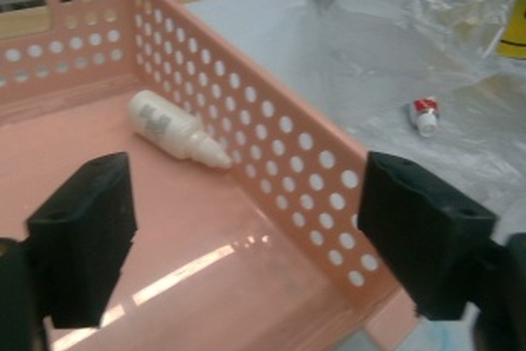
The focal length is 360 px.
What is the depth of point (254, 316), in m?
0.190
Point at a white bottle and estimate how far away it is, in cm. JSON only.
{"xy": [176, 127], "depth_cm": 23.8}
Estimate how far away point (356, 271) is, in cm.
18.5
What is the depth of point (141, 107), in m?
0.247
